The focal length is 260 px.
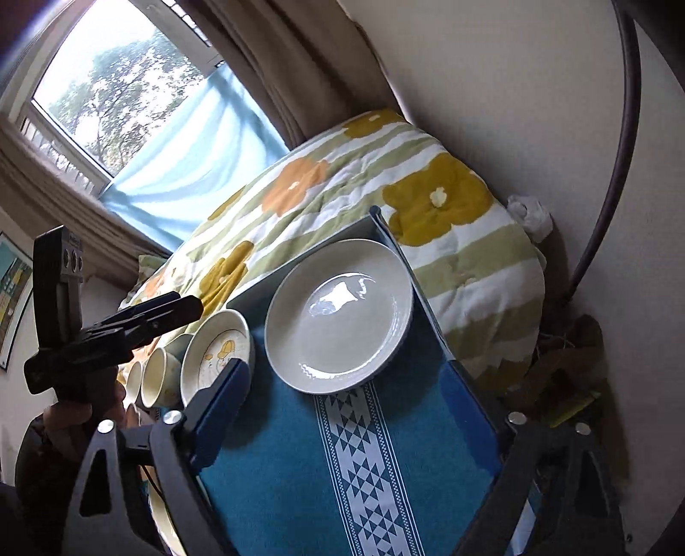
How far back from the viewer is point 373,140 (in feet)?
2.546

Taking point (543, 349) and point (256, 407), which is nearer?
point (256, 407)

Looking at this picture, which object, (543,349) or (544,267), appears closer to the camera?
(544,267)

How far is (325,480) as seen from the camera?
0.703 ft

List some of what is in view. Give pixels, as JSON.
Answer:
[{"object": "window", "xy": [116, 81]}]

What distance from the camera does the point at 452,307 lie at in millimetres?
434

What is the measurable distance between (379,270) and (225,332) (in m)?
0.267

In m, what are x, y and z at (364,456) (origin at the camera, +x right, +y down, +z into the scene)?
(0.020, 0.154, 0.212)

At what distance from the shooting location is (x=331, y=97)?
960 millimetres

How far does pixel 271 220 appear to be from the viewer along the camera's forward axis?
840 mm

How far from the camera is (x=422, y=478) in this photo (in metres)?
0.177

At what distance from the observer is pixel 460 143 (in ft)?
2.349

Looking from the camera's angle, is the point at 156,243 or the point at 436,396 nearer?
the point at 436,396

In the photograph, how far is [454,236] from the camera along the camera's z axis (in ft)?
1.553

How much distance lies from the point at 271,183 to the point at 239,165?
0.503 metres

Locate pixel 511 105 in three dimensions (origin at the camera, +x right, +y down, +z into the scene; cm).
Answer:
(35.5, -39.5, 36.4)

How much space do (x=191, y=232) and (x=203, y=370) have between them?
4.705ft

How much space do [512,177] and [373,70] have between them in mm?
764
